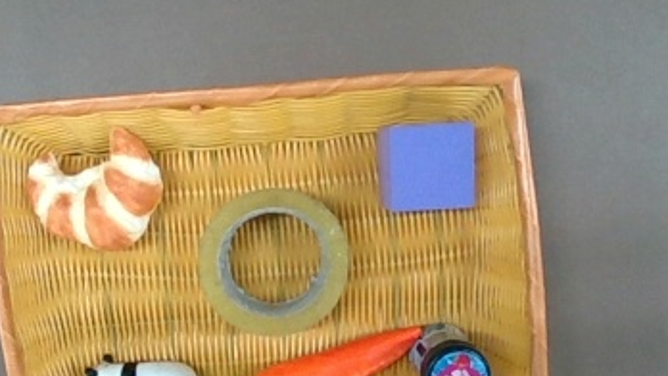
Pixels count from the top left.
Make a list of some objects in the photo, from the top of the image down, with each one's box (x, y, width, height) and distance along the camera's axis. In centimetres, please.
- blue block: [378, 121, 98, 90], 52.6 cm
- toy croissant: [27, 129, 136, 120], 54.4 cm
- tape roll: [200, 190, 149, 146], 55.6 cm

